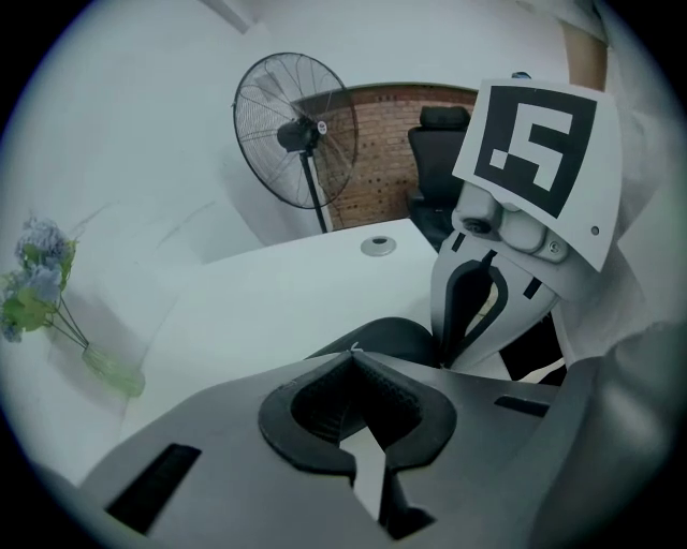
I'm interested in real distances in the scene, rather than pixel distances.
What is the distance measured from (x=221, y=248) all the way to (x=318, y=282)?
0.47 meters

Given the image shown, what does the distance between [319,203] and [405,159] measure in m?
1.17

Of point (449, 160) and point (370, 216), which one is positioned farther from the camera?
point (370, 216)

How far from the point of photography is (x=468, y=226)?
0.09 meters

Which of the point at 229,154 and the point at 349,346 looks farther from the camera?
the point at 229,154

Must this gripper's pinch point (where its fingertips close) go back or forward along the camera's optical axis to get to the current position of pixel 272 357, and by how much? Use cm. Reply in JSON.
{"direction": "forward", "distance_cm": 6.6}

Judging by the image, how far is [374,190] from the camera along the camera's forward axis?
1.58 meters

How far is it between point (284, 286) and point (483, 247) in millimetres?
268

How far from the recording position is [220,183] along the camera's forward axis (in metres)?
0.49

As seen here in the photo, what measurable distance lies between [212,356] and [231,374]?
0.06 metres

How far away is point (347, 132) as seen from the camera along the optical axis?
869 mm

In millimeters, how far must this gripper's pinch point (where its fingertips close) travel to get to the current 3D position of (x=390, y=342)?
29

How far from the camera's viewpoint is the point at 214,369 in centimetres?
16.7

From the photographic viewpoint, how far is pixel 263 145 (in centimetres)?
50.2

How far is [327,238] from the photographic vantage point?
1.162ft

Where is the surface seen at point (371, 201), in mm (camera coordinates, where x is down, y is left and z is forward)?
(-783, -260, 1646)

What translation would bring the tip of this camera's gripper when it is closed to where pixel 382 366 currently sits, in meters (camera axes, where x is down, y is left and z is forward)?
(-0.003, -0.011, -0.030)

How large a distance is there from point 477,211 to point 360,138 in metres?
1.72

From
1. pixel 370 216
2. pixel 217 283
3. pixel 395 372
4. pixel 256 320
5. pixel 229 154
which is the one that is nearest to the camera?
pixel 395 372

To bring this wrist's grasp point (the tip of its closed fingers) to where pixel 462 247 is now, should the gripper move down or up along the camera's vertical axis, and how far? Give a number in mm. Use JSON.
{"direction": "up", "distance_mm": 74}

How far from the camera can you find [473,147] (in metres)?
0.06

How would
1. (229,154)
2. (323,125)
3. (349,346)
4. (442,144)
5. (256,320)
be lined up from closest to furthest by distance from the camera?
(349,346)
(256,320)
(229,154)
(323,125)
(442,144)

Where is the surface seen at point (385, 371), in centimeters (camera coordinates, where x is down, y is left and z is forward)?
(5.0, -1.9, 7.4)

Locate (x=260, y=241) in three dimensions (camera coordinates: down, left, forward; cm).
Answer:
(-15.7, 42.6, 73.1)

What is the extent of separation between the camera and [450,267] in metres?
0.12

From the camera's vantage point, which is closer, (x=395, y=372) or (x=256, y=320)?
(x=395, y=372)

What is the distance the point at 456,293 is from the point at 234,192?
0.81m
